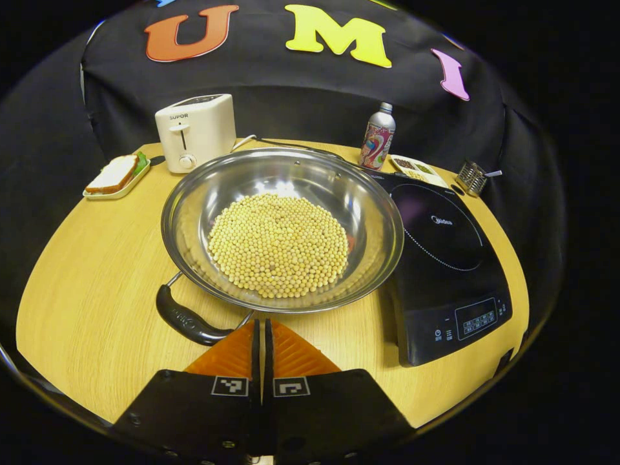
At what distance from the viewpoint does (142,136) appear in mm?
439

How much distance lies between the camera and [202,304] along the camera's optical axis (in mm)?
177

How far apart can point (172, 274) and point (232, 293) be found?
0.280 feet

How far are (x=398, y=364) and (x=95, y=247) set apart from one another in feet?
1.436

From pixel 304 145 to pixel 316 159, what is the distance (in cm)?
24.3

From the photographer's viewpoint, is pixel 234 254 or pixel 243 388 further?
pixel 234 254

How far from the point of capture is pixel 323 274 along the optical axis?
21.8cm

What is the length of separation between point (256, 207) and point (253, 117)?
0.440m

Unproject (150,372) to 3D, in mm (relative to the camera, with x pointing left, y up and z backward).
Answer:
(141, -156, -106)

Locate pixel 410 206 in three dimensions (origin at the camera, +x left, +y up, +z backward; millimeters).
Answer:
(-151, 43, -281)

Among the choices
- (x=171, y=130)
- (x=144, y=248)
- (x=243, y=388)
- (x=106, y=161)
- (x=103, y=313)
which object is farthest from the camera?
(x=106, y=161)

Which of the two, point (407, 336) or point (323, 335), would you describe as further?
point (323, 335)

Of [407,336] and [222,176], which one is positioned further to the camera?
[222,176]

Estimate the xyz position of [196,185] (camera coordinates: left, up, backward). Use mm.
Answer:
(135, 68, -218)

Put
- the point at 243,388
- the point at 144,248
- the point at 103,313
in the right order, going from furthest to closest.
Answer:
the point at 144,248
the point at 103,313
the point at 243,388

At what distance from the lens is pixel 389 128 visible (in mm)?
354

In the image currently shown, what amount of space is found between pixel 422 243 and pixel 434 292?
0.236 ft

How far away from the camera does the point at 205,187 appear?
231mm

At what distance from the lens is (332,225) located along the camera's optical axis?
10.66 inches

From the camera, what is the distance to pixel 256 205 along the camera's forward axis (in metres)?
0.273

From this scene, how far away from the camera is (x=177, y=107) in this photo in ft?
0.773

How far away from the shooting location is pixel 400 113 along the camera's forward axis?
1.778 feet

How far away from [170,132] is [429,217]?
0.436m
